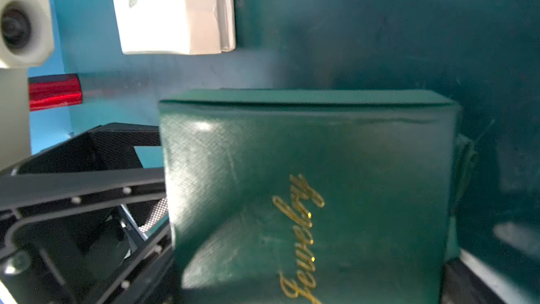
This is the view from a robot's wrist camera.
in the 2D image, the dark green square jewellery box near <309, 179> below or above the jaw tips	above
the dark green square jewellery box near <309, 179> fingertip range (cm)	4.1
